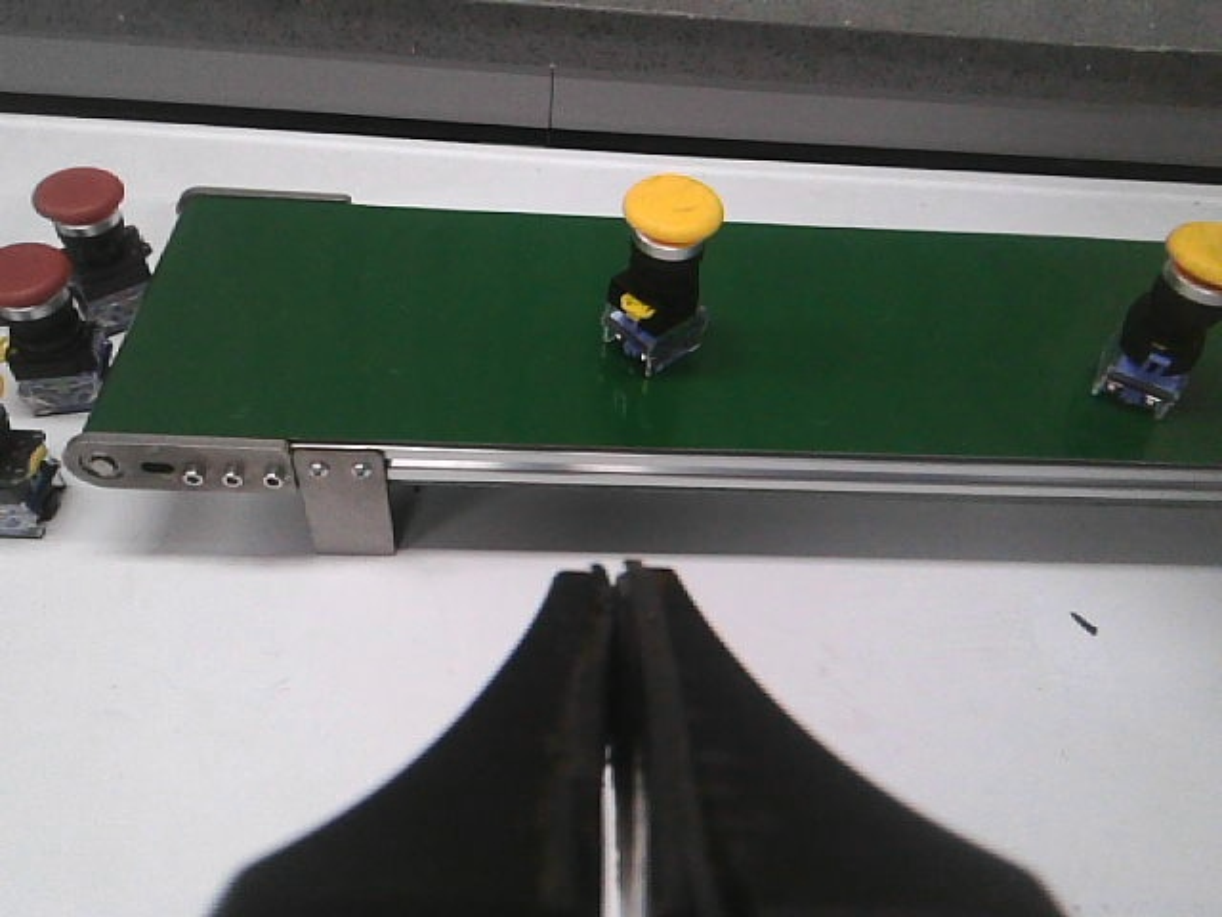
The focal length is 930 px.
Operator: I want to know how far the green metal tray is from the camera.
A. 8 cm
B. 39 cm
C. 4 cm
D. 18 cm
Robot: B
